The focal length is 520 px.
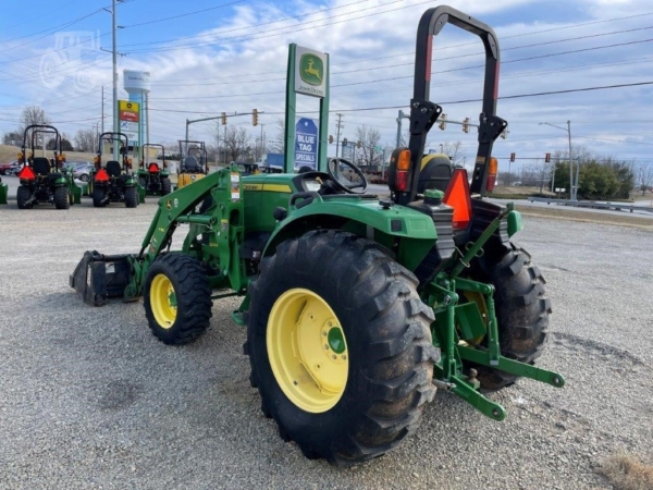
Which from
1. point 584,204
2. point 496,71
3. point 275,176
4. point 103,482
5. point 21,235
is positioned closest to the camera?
point 103,482

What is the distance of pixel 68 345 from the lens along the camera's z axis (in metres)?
4.55

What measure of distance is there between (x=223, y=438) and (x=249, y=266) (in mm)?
2009

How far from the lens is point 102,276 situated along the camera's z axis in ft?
18.5

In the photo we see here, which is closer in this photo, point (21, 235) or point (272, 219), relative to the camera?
point (272, 219)

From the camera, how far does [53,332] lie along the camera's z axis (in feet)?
16.0

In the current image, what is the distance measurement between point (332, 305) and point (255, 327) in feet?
2.20

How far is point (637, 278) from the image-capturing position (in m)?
9.18

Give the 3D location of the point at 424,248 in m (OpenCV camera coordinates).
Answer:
(0.54, 0.02, 2.87)

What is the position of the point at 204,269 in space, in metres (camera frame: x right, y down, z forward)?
(-1.12, 0.22, 4.76)

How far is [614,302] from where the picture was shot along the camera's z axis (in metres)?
7.08

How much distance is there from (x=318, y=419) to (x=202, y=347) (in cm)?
208

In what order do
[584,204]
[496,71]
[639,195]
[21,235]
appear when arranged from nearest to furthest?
[496,71] < [21,235] < [584,204] < [639,195]

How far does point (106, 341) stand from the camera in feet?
15.3

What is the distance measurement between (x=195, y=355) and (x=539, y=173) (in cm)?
7032

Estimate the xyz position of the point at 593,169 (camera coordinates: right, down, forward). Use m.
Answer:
(30.04, -8.50, 58.53)

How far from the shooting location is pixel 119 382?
12.6 feet

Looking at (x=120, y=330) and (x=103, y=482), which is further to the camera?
(x=120, y=330)

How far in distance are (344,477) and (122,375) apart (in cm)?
208

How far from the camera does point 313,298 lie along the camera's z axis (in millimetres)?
3039

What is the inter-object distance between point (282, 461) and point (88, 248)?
26.4ft

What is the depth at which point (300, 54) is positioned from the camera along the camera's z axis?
1116 cm

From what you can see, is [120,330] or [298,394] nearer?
[298,394]
